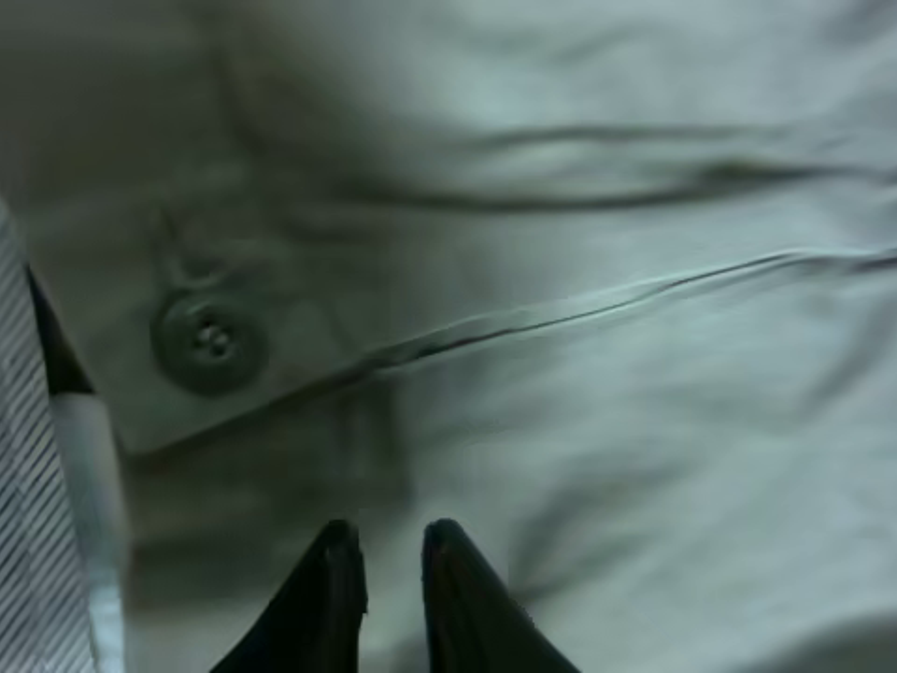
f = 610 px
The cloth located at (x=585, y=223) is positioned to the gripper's right.
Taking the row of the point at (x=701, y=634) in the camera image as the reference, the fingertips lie above it.
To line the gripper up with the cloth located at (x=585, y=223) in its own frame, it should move 1.6 inches right and 1.5 inches up.
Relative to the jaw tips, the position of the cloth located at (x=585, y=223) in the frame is higher.
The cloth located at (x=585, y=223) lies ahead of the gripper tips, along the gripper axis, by 1.9 inches.
